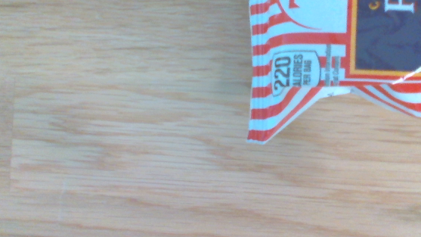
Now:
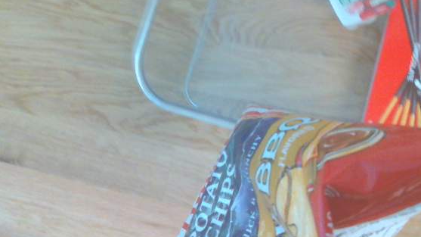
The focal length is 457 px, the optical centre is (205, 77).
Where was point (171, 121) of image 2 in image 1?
out of view
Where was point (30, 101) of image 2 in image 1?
out of view
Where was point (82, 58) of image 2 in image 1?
out of view
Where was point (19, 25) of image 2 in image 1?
out of view
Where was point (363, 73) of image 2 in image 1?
out of view
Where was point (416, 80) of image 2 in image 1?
out of view
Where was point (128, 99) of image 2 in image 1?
out of view
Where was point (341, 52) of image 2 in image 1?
out of view
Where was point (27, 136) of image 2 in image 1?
out of view
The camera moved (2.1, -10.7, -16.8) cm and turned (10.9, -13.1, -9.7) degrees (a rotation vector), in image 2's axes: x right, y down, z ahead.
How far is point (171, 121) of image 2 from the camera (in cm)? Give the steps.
Same point in image 1: out of view, so can't triangulate
Depth by eye: about 41.1 cm
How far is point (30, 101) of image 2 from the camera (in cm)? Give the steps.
Same point in image 1: out of view, so can't triangulate
Depth by eye: about 45.2 cm
